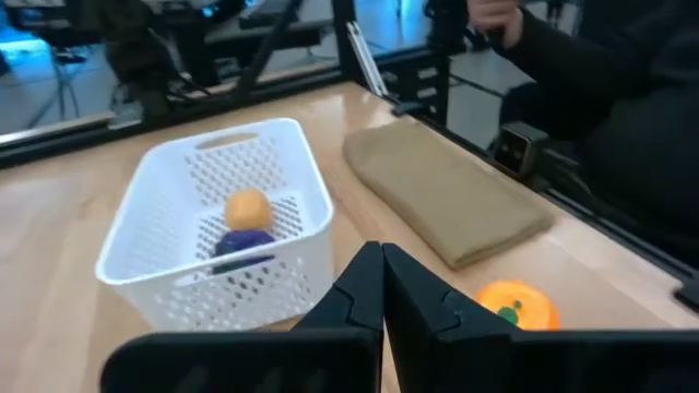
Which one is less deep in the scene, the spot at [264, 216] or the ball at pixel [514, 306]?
Should be the ball at pixel [514, 306].

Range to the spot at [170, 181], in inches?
14.0 inches, roughly.

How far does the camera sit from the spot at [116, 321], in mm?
The camera is 289 millimeters from the spot at [116, 321].

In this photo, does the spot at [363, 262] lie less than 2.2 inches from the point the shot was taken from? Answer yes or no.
no

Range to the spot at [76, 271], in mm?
Its depth is about 343 millimeters.

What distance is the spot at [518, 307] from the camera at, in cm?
21.8 centimeters or so.

